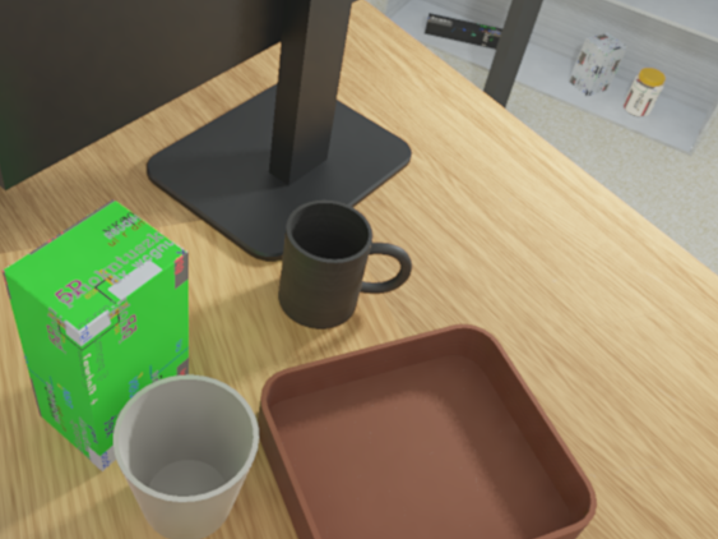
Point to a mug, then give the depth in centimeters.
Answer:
(330, 281), 60.3 centimeters

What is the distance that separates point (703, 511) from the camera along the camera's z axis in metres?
0.591

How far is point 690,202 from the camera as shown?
1.844 meters

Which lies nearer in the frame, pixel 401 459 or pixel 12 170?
pixel 12 170

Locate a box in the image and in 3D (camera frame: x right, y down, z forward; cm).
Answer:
[100,322], at (-14.1, 2.9, 43.4)

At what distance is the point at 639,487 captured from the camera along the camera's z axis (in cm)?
59.6

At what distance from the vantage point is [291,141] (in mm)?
701

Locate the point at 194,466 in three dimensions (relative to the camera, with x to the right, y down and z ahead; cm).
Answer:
(-11.2, 13.4, 54.4)

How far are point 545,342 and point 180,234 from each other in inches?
12.55

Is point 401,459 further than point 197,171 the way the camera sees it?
No

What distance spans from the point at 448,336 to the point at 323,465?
0.139 meters

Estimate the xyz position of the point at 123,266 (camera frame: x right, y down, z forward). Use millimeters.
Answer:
(-135, -2, 458)

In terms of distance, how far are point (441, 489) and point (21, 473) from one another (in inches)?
11.19

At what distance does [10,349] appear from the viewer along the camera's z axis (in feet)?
1.926

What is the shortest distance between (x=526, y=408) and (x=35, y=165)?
376 millimetres

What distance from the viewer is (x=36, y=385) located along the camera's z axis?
52.0 centimetres

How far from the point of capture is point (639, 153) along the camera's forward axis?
1.937 meters

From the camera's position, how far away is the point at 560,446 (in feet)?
1.849
